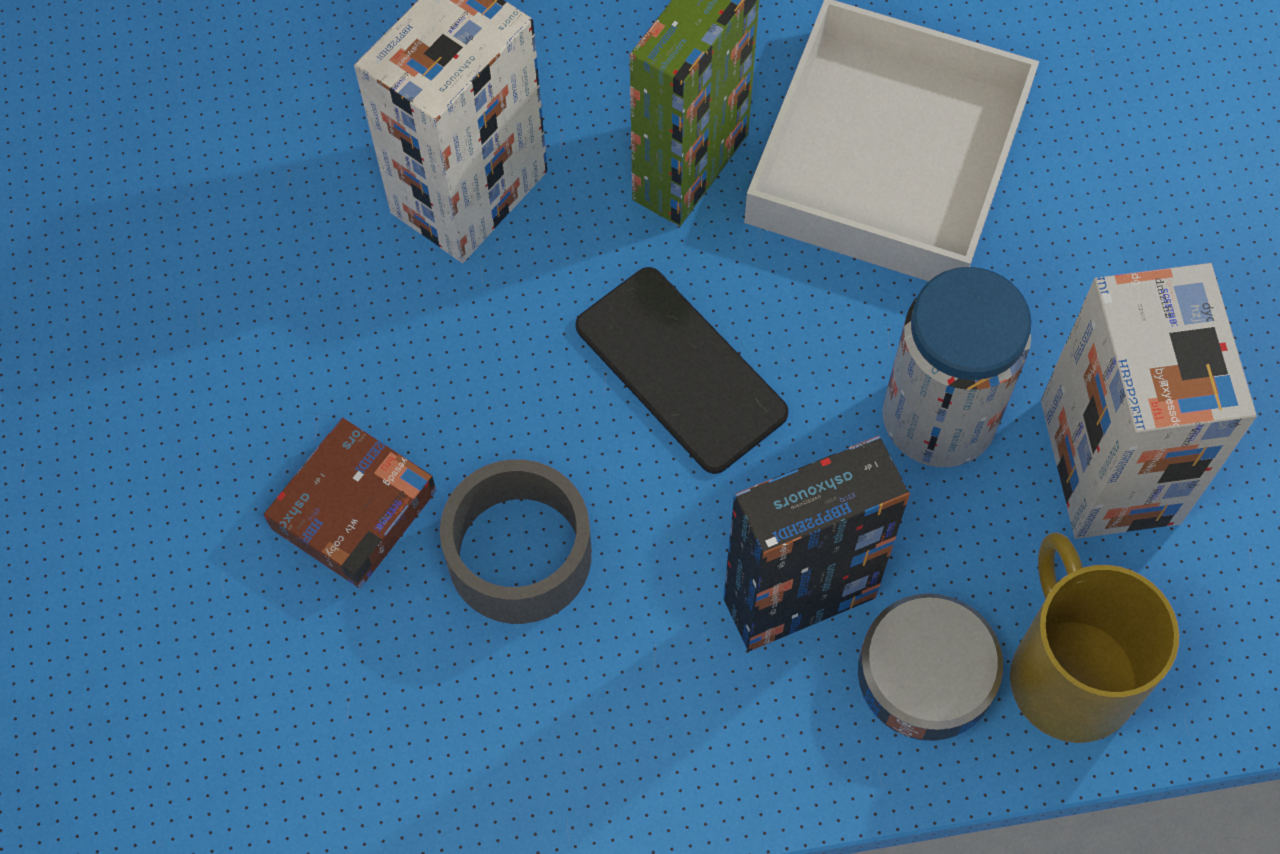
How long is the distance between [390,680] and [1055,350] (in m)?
0.485

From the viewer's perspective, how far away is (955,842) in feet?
6.733

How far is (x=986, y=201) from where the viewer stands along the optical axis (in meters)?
1.281

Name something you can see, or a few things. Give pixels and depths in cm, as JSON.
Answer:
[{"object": "jar", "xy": [956, 366], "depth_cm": 111.7}, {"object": "box", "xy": [812, 542], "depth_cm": 105.3}]

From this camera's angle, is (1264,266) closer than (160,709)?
No

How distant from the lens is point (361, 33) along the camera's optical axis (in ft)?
4.546

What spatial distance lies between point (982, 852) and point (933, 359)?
1064mm

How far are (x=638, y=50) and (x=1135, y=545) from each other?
0.441 metres

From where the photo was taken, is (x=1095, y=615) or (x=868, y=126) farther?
(x=868, y=126)

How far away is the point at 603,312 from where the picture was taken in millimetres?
1285

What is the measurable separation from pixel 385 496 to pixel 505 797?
20.2 centimetres

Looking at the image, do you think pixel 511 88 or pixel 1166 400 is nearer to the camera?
pixel 1166 400

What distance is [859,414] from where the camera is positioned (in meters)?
1.263

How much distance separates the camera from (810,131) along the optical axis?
4.418 ft

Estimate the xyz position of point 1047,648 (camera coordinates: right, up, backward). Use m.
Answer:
(0.231, -0.125, -1.093)

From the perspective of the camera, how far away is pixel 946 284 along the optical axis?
1.138 metres

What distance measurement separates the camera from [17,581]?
122.0cm

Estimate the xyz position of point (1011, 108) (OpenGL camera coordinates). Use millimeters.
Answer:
(260, 223, -1353)
